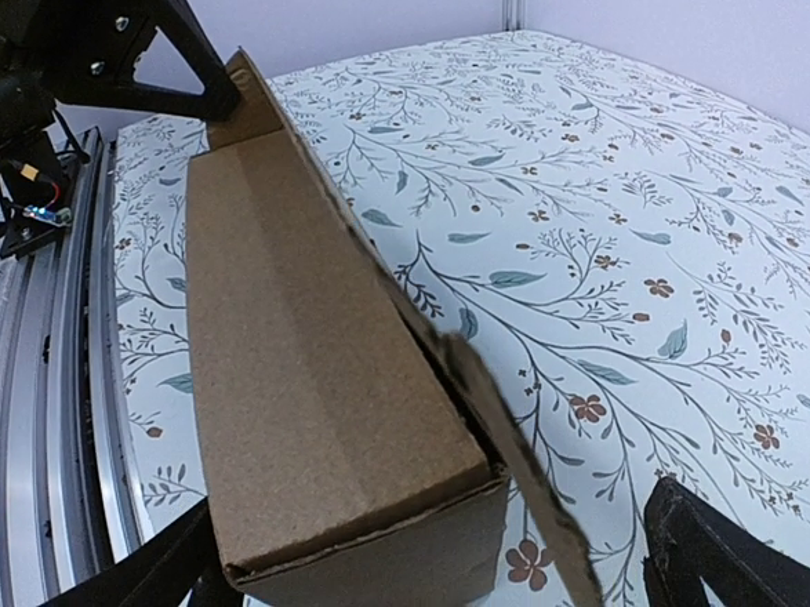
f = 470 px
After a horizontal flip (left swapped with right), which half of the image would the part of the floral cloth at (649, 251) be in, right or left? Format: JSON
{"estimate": "left"}
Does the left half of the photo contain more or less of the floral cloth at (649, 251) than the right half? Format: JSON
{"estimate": "less"}
